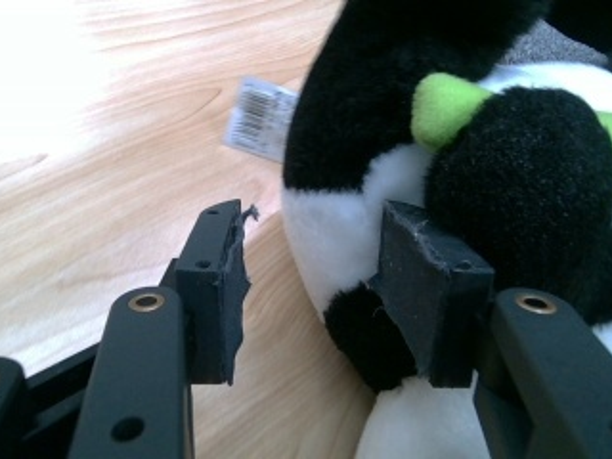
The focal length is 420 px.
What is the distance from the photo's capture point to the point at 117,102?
19.7 centimetres

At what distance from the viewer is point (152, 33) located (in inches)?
9.22

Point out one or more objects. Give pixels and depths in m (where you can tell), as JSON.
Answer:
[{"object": "white tag", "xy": [262, 119]}, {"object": "plush panda", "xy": [458, 192], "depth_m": 0.091}]

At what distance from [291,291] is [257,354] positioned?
3.1cm

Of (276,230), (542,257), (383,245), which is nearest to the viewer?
(542,257)

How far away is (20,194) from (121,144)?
0.048m

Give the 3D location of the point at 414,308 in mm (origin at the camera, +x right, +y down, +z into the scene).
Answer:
(23, 17, 91)

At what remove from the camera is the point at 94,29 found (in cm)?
22.0

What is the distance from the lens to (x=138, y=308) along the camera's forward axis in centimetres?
7.0

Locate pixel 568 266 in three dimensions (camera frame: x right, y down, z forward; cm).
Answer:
(5.2, 0.7, 8.7)

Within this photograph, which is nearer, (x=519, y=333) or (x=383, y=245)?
(x=519, y=333)

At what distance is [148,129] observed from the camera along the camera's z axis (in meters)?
0.194

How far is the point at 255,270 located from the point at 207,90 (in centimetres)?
11.1

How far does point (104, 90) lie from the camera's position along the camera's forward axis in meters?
0.198

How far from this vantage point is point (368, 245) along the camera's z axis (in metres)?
0.136

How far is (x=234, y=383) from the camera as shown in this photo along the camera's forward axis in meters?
0.145

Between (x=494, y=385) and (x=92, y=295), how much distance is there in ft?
0.424

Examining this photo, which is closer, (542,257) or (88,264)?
(542,257)
